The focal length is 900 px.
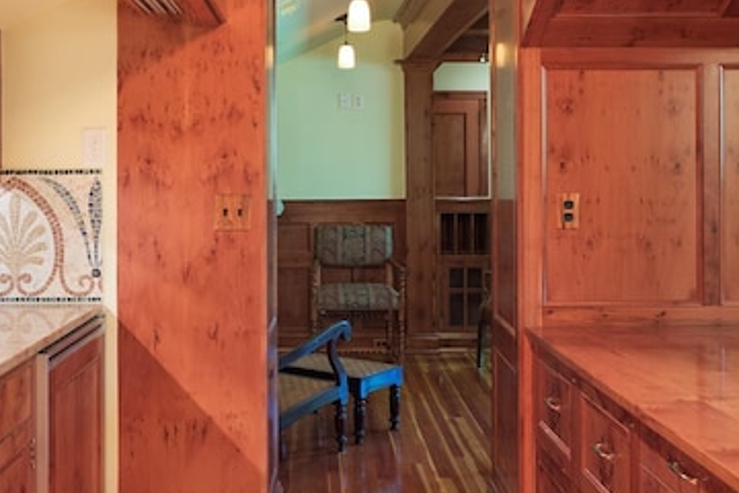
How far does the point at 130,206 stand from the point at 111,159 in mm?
171

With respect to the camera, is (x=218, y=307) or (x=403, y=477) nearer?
(x=218, y=307)

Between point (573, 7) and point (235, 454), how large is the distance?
1.84 metres

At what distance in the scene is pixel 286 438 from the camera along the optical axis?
491cm

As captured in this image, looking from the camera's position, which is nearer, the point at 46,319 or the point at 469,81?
the point at 46,319

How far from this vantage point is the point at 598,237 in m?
3.09

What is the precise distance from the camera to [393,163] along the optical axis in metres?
7.80

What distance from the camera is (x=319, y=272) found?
24.2 feet

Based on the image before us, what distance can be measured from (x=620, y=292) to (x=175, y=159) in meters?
1.58

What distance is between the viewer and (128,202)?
3026 mm

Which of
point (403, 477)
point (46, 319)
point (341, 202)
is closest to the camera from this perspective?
point (46, 319)

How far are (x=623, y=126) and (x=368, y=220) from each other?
4660mm

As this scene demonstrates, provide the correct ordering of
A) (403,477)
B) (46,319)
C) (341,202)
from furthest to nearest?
(341,202)
(403,477)
(46,319)

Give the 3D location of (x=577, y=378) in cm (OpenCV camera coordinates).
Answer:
(58, 37, 251)

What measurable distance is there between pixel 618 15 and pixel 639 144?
0.44 m

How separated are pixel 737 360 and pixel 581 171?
911 millimetres

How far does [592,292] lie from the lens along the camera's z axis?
309 centimetres

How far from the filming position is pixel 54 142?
3033 millimetres

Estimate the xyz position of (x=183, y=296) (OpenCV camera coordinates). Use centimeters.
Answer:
(-64, 17, 303)

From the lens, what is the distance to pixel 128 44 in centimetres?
301

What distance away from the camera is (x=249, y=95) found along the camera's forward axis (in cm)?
303

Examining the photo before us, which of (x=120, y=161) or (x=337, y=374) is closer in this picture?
(x=120, y=161)

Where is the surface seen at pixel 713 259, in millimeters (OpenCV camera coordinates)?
(1160, 48, 3084)
